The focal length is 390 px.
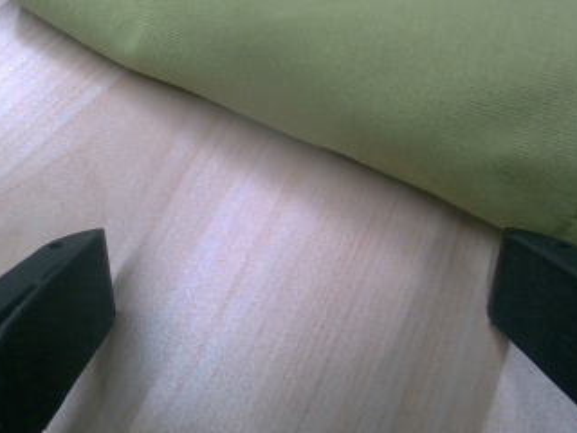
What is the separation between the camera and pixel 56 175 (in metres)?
0.111

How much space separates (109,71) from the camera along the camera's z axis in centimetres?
13.1

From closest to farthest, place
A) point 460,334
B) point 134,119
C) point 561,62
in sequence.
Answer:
point 561,62, point 460,334, point 134,119

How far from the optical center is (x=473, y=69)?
0.079 meters

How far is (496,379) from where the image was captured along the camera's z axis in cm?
9.5

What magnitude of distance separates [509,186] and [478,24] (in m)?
0.033

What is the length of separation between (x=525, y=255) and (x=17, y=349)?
0.297ft

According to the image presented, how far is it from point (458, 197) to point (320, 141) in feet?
0.131

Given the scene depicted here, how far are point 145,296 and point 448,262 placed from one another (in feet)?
0.262

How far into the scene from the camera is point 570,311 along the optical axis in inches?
2.80

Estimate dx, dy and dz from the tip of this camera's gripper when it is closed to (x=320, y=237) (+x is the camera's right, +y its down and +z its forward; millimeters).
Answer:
(7, -2, -6)

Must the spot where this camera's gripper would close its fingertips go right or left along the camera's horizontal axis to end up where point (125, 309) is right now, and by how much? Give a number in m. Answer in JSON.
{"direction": "left", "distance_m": 0.043}

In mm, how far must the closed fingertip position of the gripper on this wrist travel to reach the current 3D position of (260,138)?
34

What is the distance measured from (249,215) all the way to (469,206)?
57 mm

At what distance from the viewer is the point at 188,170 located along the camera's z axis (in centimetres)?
11.5

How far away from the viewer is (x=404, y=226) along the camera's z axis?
0.363 feet

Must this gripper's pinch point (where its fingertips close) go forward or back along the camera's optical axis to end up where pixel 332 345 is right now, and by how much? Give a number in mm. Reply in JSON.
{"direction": "back", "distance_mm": 19}

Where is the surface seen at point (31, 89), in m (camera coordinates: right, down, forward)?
(-0.087, -0.043, 0.125)

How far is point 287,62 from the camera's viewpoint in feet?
0.293

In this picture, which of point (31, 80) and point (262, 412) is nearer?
point (262, 412)

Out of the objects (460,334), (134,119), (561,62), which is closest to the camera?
(561,62)

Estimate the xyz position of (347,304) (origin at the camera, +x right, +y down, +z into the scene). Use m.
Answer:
(0.015, 0.022, 0.100)

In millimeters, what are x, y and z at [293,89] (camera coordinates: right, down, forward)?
(1, -30, 92)

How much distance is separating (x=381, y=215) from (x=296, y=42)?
0.169 ft

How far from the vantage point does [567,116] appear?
7.5 centimetres

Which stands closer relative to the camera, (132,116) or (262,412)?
(262,412)

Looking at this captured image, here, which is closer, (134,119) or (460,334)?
(460,334)
